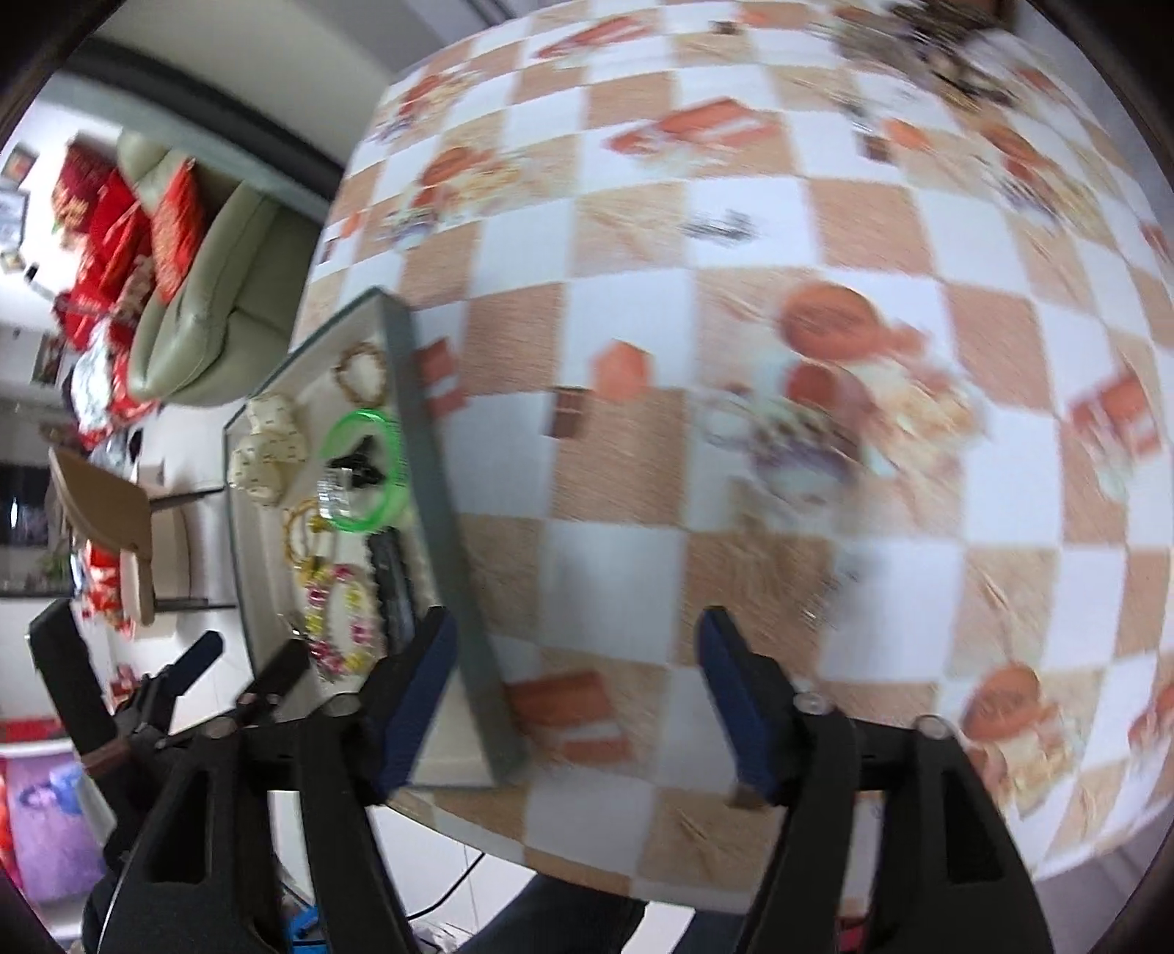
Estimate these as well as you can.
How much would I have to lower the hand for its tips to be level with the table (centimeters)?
roughly 7.7 centimetres
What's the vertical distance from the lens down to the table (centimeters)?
roughly 19.9 centimetres
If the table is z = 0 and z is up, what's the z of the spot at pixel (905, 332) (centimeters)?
roughly 0.0 centimetres
